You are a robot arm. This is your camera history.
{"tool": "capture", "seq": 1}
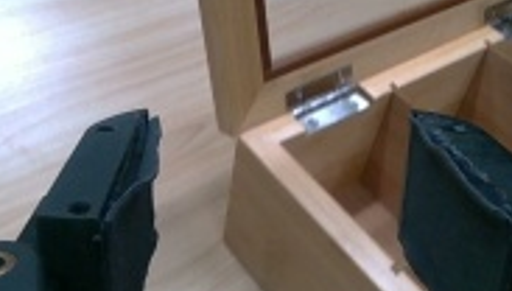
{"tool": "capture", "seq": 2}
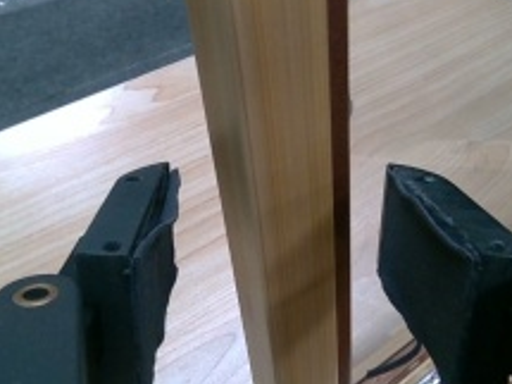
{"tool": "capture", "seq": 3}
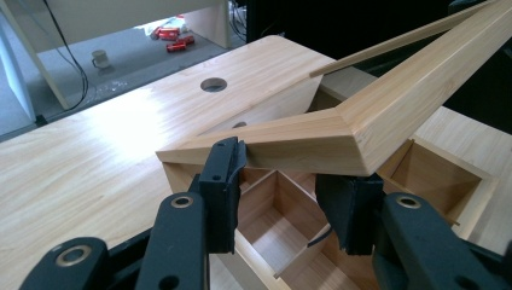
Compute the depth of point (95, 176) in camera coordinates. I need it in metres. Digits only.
0.335
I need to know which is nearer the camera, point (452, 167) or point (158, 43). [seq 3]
point (452, 167)
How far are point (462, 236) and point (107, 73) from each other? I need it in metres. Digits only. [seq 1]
0.318
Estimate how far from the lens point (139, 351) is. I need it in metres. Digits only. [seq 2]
0.076
